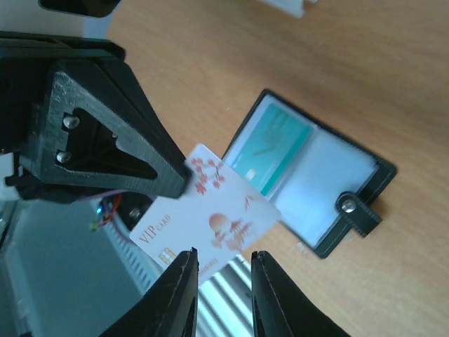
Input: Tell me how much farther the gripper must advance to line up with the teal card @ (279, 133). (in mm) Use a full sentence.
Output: The along-axis distance from the fingertips to the teal card @ (279, 133) works out to 197 millimetres.
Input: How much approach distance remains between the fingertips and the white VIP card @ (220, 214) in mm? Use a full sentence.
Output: Moving straight along its axis, the tool tip reaches the level of the white VIP card @ (220, 214) after 47 millimetres.
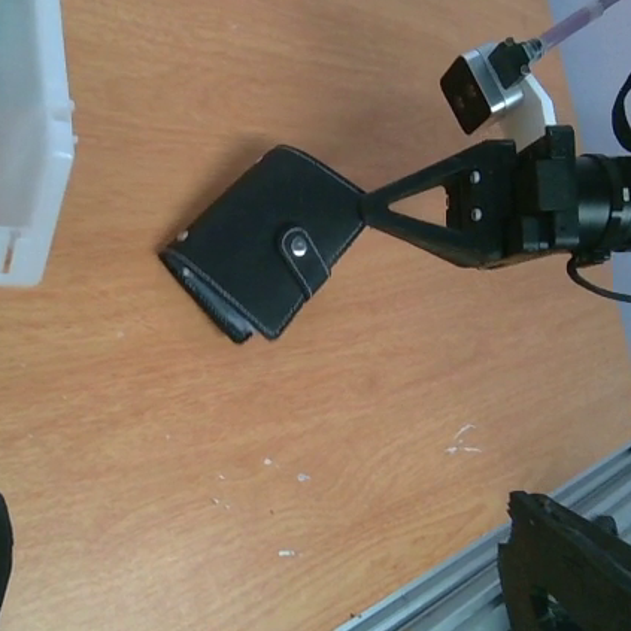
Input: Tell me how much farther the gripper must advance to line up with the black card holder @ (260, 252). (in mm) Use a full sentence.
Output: The along-axis distance from the fingertips to the black card holder works out to 240 millimetres.
